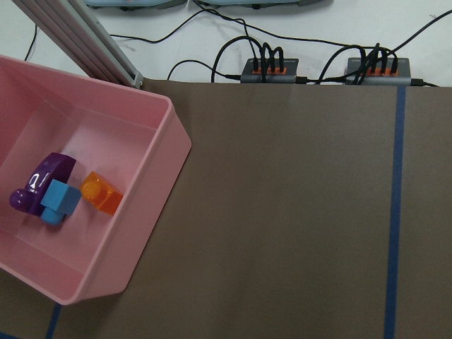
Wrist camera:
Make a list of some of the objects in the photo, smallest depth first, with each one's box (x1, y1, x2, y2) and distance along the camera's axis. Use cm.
orange toy block: [80, 172, 123, 215], 41.6 cm
blue toy block: [41, 179, 81, 225], 44.2 cm
purple plastic toy: [9, 153, 76, 216], 46.8 cm
pink plastic bin: [0, 56, 191, 304], 48.6 cm

